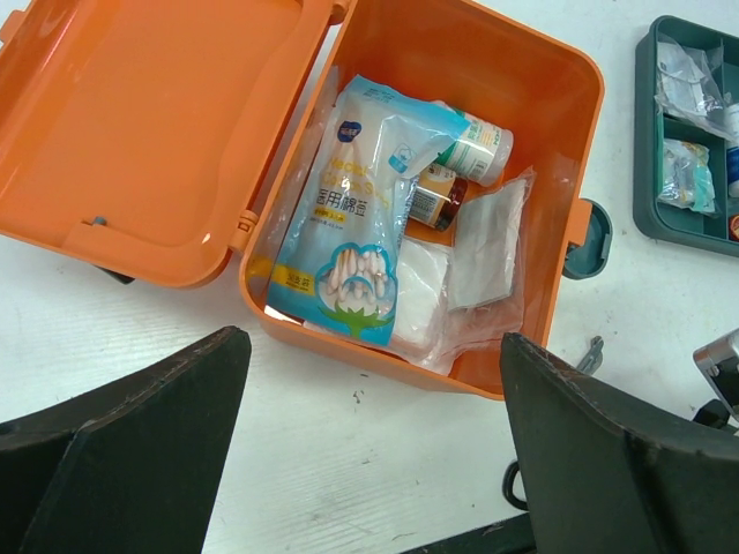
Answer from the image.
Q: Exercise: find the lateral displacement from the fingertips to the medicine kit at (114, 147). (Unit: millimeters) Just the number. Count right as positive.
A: -147
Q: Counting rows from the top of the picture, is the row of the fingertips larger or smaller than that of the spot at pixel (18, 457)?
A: smaller
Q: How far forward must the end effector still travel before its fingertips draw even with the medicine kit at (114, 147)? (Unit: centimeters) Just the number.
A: 14.7
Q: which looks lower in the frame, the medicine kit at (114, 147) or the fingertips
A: the fingertips
